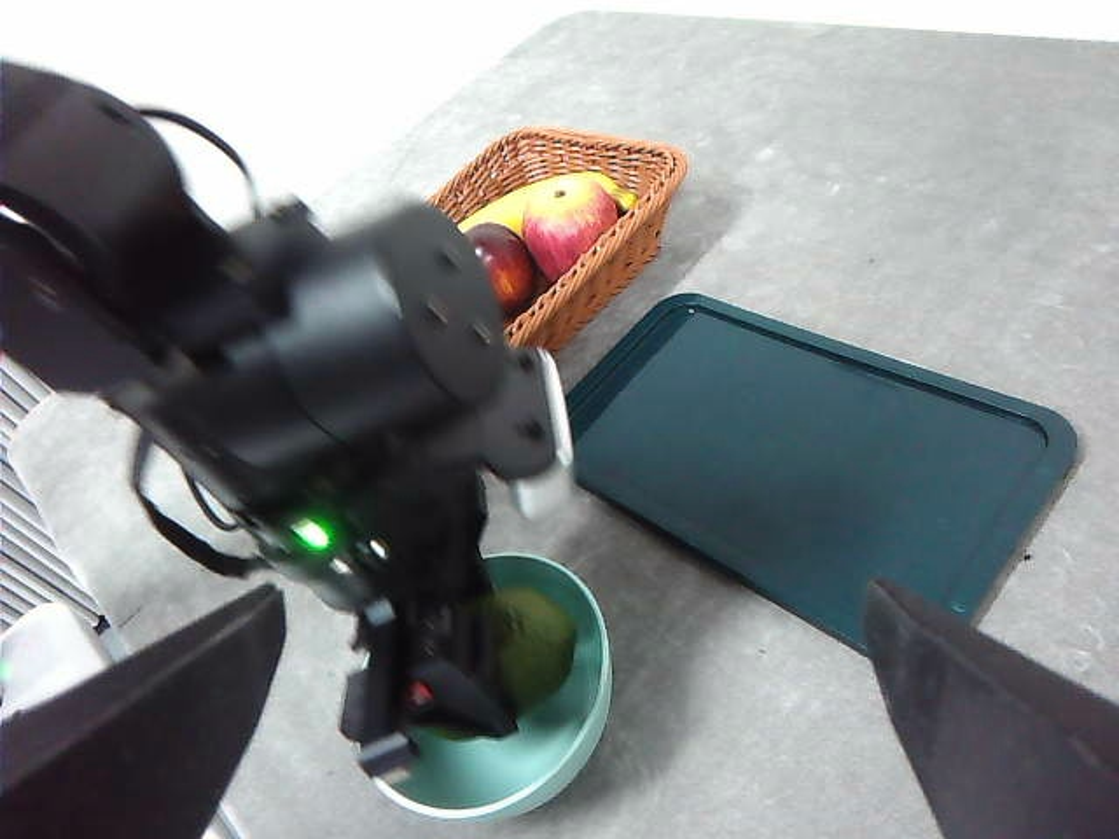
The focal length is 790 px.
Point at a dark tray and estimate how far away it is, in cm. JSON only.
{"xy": [817, 464], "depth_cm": 42.9}
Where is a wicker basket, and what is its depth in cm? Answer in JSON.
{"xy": [527, 156], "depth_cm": 67.4}
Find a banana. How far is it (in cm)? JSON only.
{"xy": [507, 210], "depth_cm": 61.2}
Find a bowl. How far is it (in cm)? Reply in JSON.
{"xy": [479, 778], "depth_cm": 35.9}
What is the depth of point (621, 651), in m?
0.397
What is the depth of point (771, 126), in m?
0.668
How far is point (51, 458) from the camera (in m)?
0.666
